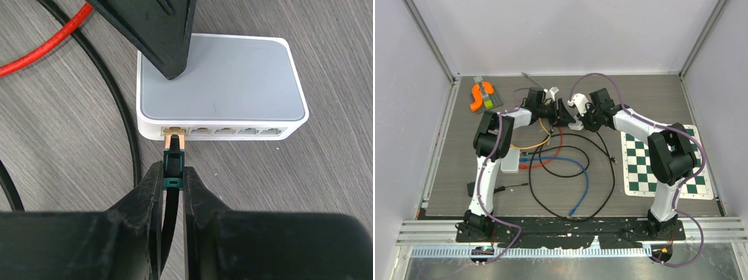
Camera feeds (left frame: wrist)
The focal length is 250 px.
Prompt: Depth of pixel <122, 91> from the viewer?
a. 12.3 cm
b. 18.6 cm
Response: b

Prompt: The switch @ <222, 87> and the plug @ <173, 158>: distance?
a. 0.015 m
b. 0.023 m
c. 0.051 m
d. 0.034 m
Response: c

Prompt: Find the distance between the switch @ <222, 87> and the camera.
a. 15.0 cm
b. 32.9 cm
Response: a

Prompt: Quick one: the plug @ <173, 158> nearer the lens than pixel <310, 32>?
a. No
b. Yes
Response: b

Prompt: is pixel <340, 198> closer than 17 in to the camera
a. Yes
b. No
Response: a

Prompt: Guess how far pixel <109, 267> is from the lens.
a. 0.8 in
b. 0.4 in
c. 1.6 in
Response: c

